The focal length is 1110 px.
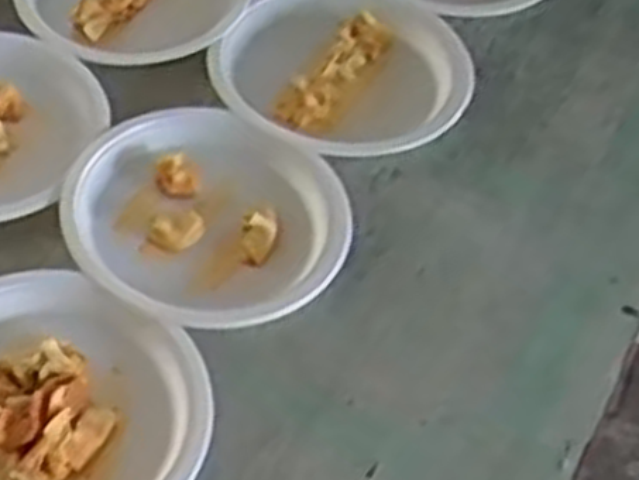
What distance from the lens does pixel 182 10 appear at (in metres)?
0.995

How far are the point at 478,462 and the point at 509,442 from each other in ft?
0.084

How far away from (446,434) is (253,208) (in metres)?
0.204

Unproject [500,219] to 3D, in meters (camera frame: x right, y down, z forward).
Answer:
(0.127, -0.016, 0.875)

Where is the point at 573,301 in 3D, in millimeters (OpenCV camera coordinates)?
(169, 42, 836)

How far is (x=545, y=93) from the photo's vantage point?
38.06 inches

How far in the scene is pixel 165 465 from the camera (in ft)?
2.292

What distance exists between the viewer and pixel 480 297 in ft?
2.697

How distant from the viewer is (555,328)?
82.1 cm

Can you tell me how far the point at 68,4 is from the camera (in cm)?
95.2

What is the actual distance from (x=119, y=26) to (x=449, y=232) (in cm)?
34.7

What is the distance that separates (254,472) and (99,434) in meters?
0.100

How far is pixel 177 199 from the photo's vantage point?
2.731 ft

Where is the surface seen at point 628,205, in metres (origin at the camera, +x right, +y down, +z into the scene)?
(0.221, -0.027, 0.905)

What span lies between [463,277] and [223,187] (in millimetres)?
186

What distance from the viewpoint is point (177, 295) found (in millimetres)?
781

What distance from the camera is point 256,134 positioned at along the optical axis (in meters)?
0.874
